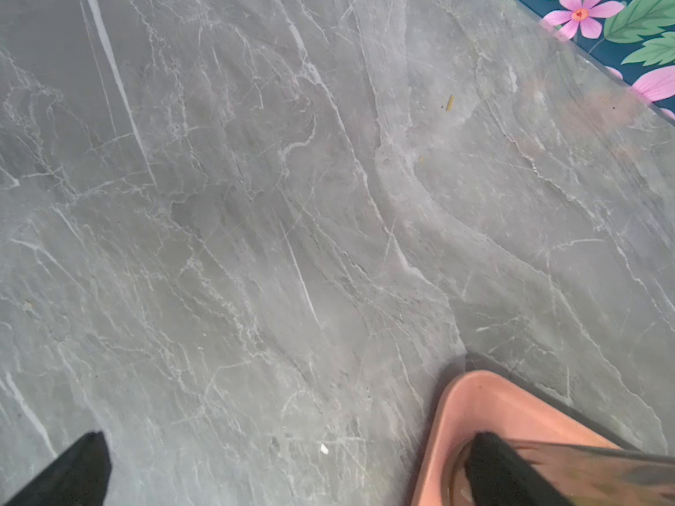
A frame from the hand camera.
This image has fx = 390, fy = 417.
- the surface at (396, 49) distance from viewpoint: 31.3 centimeters.
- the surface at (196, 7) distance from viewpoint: 24.9 centimeters.
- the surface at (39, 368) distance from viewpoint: 18.0 centimeters.
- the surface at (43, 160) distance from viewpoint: 19.6 centimeters.
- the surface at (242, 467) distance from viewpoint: 21.1 centimeters.
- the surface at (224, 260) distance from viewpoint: 22.6 centimeters.
